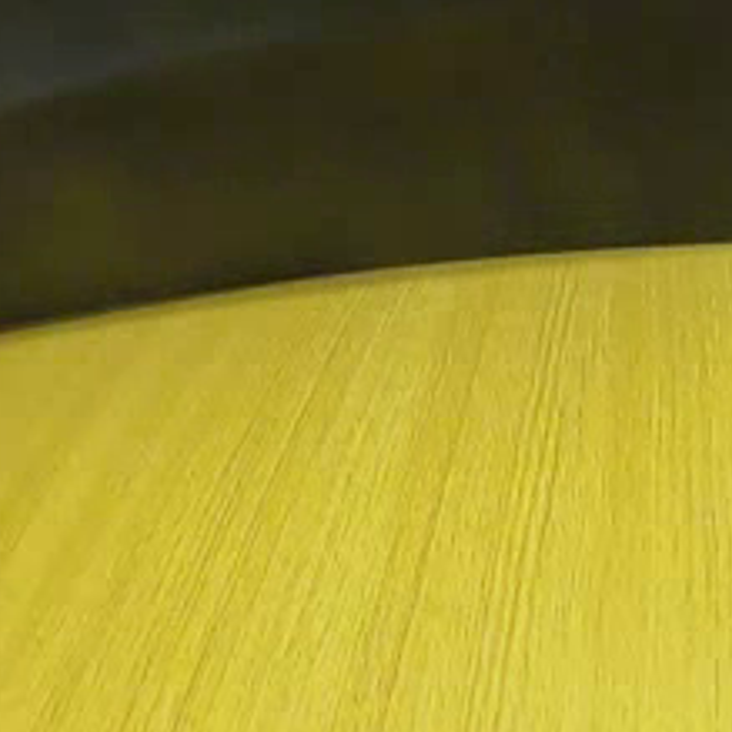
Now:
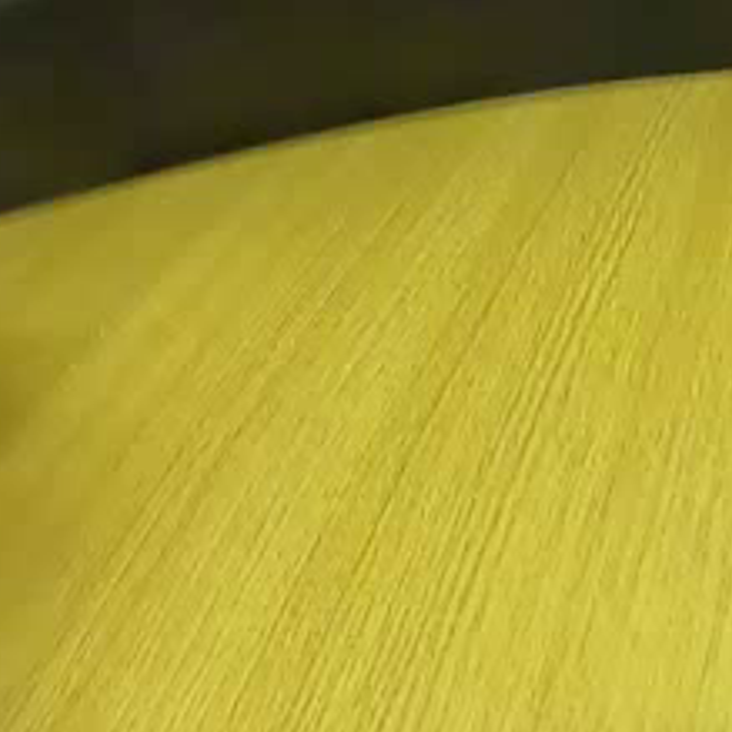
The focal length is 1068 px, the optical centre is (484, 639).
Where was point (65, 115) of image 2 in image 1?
out of view
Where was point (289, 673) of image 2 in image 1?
out of view
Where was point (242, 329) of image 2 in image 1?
[166, 541]
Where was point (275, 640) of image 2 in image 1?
out of view
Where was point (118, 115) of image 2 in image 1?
out of view
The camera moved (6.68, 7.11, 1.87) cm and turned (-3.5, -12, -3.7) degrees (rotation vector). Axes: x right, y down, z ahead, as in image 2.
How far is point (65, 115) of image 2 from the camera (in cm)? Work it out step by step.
In image 1: out of view, so can't triangulate
Depth by eye: about 57.7 cm
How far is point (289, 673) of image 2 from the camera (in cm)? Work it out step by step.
In image 1: out of view, so can't triangulate
Depth by eye: about 29.3 cm
